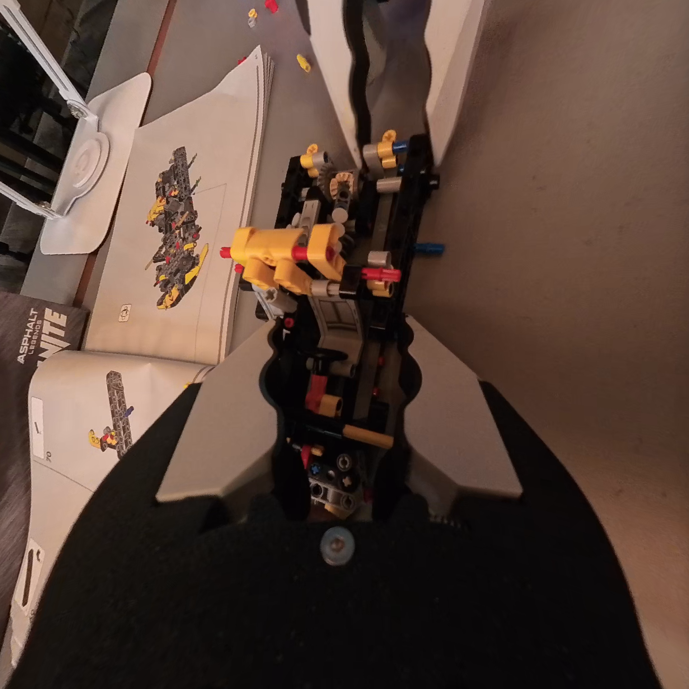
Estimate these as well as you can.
Q1. Is the grey table at (x=559, y=186) farther from the camera than the open instruction booklet at (x=179, y=223), or is it the other way around? Use a full sentence.
A1. For the grey table at (x=559, y=186) versus the open instruction booklet at (x=179, y=223), the deeper object is the open instruction booklet.

Q2. How far away does point (x=629, y=507) sit from the point where this was shot? Use a full sentence.
A2. Point (x=629, y=507) is at a depth of 106 millimetres.

Q3. Judging from the image, how far is the open instruction booklet at (x=179, y=223) from the grey table at (x=559, y=186)? Use a full sentence.
A3. Measured point to point, the open instruction booklet at (x=179, y=223) and the grey table at (x=559, y=186) are 278 millimetres apart.

Q4. Could you estimate how far point (x=238, y=201) is from the camera? Use a full sentence.
A4. From the look of it, point (x=238, y=201) is 228 millimetres from the camera.

Q5. What's the distance to point (x=34, y=450) from the camera position? Use a full sentence.
A5. The z-distance from the camera to point (x=34, y=450) is 256 millimetres.

Q6. What's the depth of point (x=608, y=507) in this frame? Use a full sentence.
A6. Point (x=608, y=507) lies at roughly 108 millimetres from the camera.

Q7. quick q: point (x=431, y=217) farther from cam than point (x=70, y=184)? Yes or no?
A7. no

